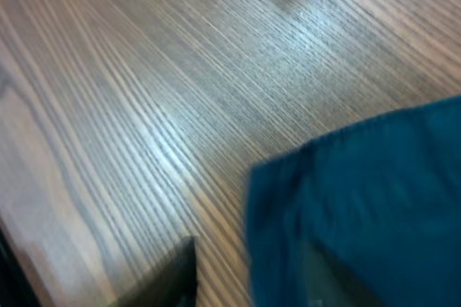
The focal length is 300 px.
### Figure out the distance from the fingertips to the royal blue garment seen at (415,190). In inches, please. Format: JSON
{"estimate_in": 3.2}

